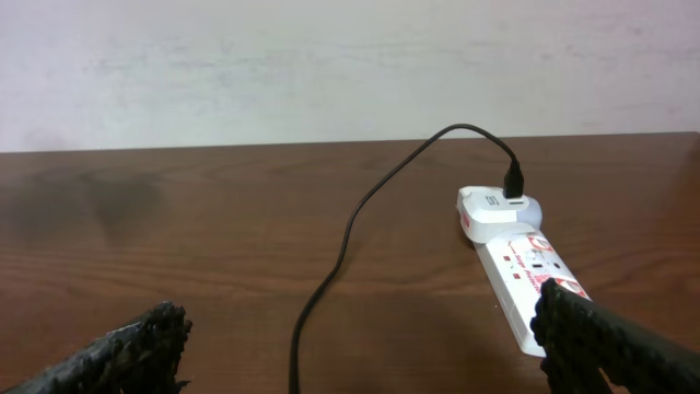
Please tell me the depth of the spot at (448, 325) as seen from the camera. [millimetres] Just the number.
289

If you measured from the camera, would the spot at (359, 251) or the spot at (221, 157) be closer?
spot at (359, 251)

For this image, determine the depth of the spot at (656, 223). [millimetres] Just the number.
389

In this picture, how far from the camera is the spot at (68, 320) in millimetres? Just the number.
310

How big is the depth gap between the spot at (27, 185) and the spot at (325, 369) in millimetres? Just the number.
274

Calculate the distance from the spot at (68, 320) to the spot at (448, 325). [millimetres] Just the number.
330

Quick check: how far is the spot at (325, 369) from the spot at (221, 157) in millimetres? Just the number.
431

